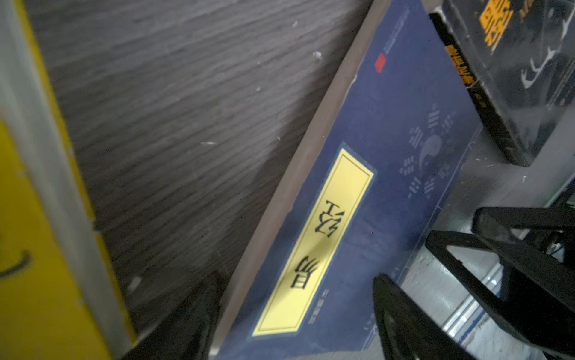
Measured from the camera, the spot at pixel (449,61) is 11.7 cm away.
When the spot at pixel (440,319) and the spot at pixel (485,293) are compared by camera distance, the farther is the spot at pixel (440,319).
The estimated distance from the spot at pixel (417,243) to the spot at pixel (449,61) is 11.5 cm.
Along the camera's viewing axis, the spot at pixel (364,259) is 12.5 cm out.
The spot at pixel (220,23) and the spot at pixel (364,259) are 13.4 cm apart.
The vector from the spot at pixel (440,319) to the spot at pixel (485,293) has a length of 11.2 cm.
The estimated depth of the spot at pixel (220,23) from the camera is 7.4 cm.
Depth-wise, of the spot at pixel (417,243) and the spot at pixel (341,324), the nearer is the spot at pixel (341,324).
